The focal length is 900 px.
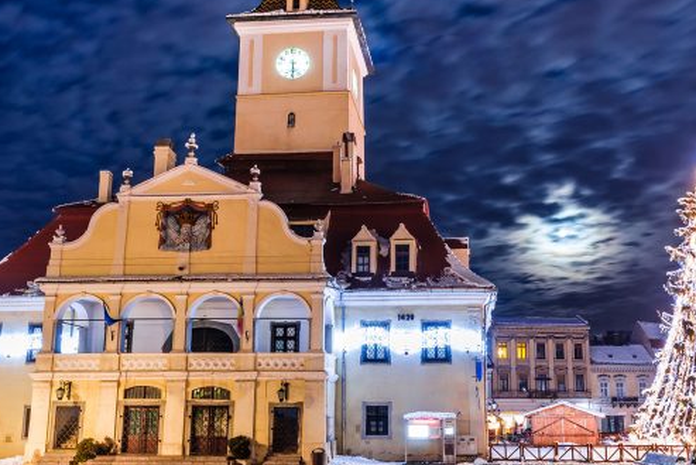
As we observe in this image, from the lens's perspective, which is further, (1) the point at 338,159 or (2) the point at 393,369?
(1) the point at 338,159

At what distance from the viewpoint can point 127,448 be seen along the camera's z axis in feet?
125

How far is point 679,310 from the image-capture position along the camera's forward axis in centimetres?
3500

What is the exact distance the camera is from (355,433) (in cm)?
4062

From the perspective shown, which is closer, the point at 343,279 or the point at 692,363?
the point at 692,363

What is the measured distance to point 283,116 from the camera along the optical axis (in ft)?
175

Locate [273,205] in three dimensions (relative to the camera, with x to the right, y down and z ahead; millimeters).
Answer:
(-3272, -1189, 39711)

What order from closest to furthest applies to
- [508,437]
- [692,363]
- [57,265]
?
1. [692,363]
2. [57,265]
3. [508,437]

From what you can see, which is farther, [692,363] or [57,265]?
[57,265]

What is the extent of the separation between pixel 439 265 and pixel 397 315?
3.16 m

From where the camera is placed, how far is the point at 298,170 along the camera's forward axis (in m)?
50.5

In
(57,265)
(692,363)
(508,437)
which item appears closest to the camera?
(692,363)

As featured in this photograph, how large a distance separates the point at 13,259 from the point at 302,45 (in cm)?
2023

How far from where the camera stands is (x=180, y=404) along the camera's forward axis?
3785 cm

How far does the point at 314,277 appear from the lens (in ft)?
125

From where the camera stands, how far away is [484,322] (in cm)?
4745

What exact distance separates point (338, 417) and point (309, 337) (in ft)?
14.2

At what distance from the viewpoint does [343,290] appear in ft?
135

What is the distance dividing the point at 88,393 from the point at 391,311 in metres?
13.5

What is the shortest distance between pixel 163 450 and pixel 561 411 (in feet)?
75.3

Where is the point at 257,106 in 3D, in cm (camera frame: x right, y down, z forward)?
(-539, -752, 5384)

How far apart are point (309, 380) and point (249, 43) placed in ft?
81.2

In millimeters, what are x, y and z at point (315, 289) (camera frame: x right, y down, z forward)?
(-1354, 2361, 38171)
